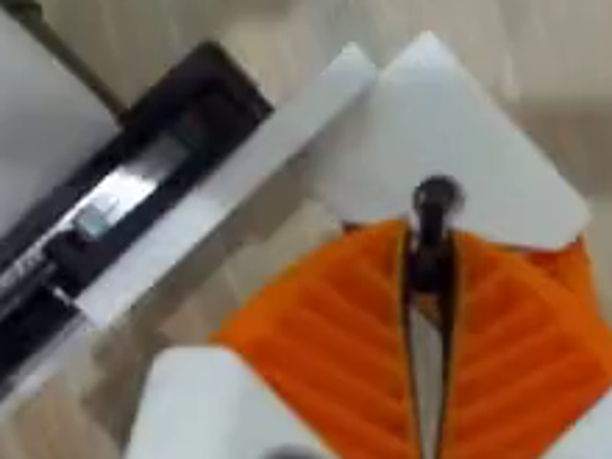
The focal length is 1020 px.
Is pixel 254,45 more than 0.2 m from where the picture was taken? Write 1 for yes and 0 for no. 1
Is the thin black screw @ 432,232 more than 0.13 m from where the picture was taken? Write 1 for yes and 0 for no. 1
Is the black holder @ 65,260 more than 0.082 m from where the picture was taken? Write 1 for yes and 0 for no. 1
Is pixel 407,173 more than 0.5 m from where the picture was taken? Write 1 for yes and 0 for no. 0
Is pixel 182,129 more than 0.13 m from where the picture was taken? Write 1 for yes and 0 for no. 1
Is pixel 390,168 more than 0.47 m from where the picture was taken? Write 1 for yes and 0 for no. 0
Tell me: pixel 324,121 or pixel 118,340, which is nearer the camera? Pixel 324,121.
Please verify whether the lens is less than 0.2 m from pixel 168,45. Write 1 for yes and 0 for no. 0
